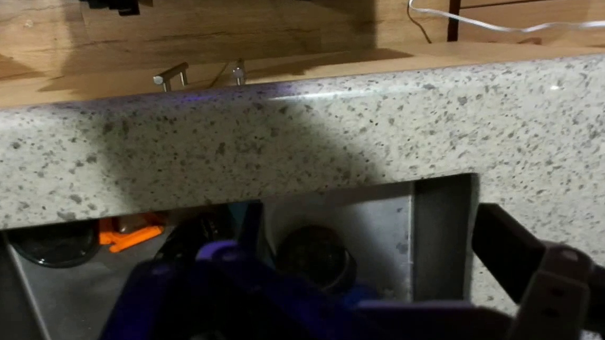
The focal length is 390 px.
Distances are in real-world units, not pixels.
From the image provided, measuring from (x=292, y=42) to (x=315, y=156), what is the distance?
2.994 ft

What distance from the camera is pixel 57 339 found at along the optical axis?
0.537 metres

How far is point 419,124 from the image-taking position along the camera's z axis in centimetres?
33.0

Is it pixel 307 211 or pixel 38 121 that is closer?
pixel 38 121

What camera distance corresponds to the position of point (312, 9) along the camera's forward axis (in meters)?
1.139

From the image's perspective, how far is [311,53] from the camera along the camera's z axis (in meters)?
1.180

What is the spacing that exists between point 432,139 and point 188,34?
97.2cm

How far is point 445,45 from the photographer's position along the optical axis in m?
1.026

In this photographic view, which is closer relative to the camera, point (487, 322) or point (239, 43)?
point (487, 322)

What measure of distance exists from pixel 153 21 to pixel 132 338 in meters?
1.182

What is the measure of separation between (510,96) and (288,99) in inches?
7.44

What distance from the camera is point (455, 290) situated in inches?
16.81

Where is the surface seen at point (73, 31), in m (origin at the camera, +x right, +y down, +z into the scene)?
(-0.646, -0.391, 1.086)

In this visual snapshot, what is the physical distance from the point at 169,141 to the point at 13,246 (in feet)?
1.069

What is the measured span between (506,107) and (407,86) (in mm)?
91

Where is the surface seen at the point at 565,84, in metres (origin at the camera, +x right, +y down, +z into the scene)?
(0.225, -0.073, 0.336)

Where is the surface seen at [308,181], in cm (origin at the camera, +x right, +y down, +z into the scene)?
(0.5, 1.0, 33.4)

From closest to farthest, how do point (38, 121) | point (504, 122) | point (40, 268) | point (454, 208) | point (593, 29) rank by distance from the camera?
1. point (38, 121)
2. point (504, 122)
3. point (454, 208)
4. point (40, 268)
5. point (593, 29)

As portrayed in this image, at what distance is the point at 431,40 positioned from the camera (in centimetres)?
120.8

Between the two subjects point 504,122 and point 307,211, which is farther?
point 307,211

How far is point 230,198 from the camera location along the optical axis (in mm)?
330

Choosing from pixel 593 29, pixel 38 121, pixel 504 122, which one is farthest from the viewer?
pixel 593 29

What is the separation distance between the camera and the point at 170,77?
0.492 metres
